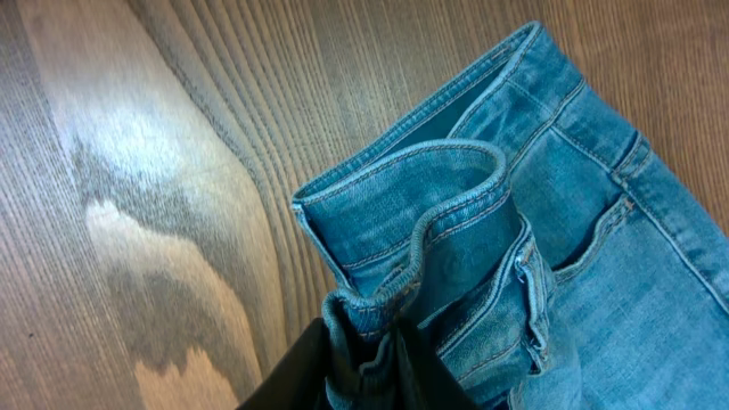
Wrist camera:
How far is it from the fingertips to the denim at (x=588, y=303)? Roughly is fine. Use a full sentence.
The gap between the jaw tips and the denim is about 16 centimetres.
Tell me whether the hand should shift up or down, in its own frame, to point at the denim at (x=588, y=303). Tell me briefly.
The gripper should go down.
